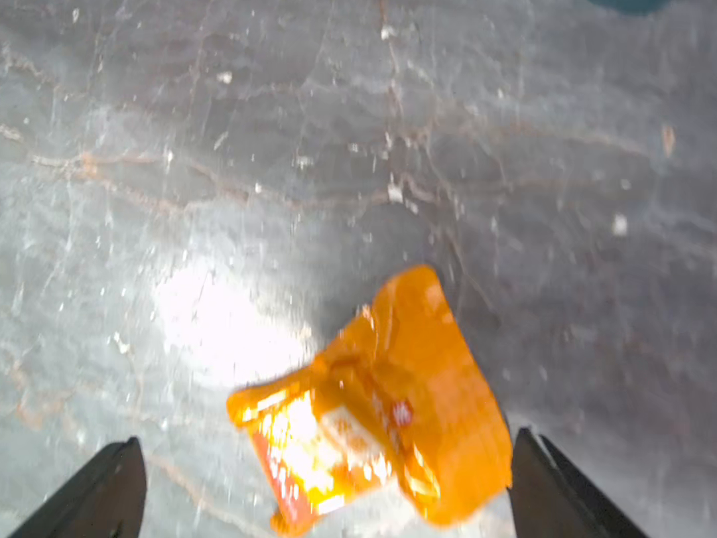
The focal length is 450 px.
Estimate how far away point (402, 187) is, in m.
0.145
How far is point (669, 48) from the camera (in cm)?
12.4
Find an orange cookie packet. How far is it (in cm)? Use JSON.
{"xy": [389, 410], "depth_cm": 13.3}
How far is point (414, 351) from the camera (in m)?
0.135
